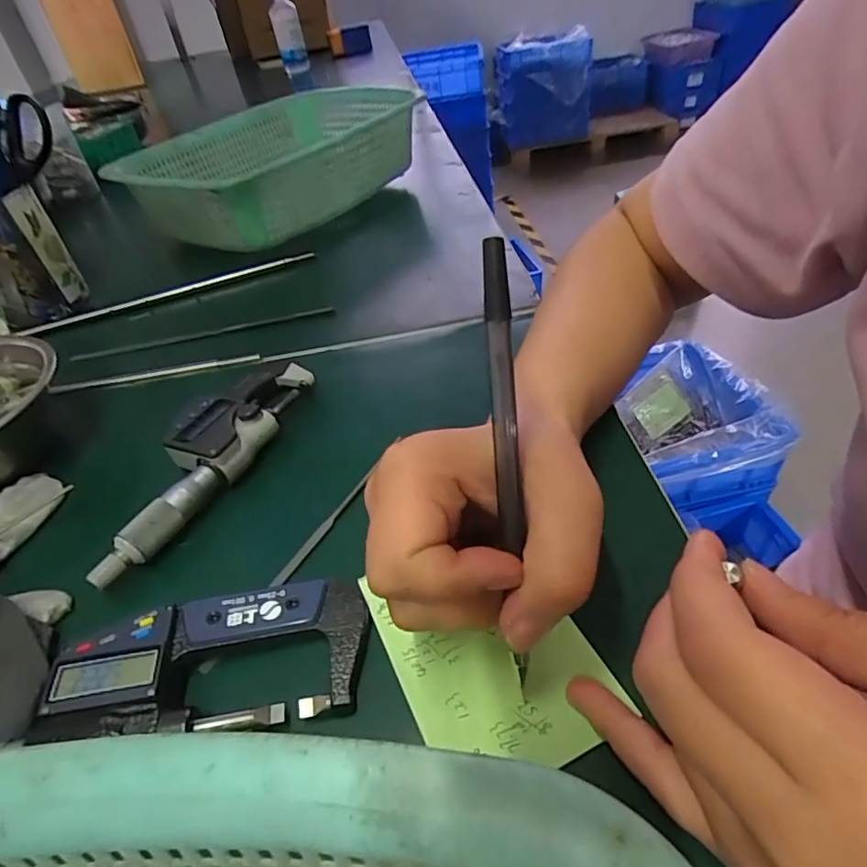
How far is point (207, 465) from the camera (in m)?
0.270
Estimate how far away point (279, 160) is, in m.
0.527
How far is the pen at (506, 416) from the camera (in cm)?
17.9
